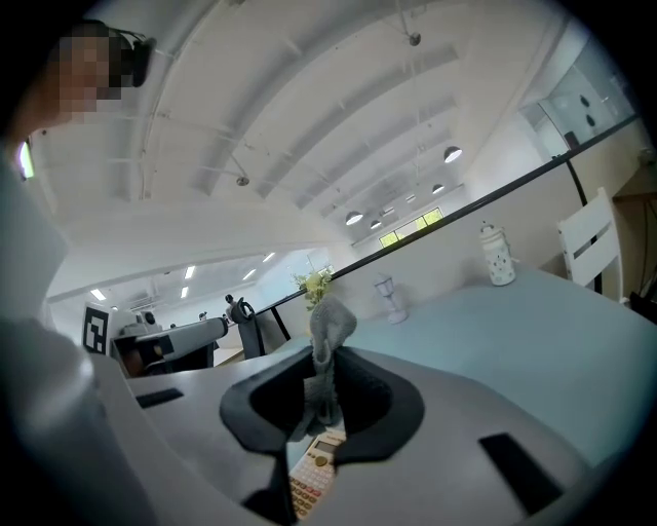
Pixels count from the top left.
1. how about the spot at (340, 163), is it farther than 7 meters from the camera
No
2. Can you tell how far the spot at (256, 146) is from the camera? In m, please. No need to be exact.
I'd estimate 2.2 meters.
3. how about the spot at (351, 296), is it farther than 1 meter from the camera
No
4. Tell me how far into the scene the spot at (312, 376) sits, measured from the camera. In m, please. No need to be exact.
About 0.1 meters.
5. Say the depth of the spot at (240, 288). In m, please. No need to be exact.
Depth: 5.2 meters.
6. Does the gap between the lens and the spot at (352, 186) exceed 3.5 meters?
Yes
